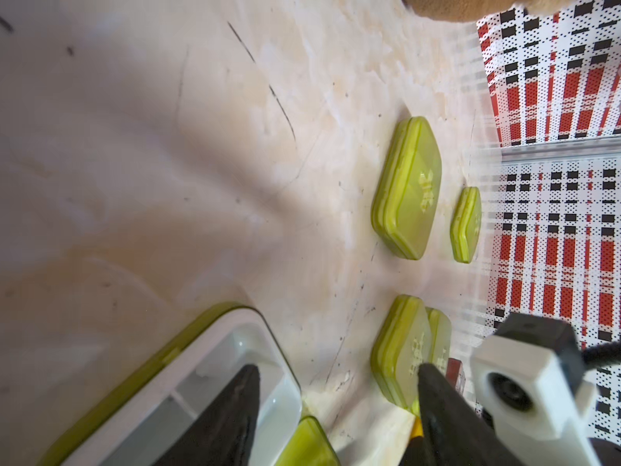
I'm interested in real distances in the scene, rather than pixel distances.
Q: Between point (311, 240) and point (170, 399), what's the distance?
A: about 84 mm
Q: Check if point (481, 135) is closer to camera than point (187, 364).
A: no
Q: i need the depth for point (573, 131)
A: about 592 mm
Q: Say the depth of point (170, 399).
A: about 91 mm
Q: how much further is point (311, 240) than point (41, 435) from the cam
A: about 68 mm
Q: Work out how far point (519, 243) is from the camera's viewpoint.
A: about 670 mm
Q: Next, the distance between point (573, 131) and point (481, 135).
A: about 369 mm
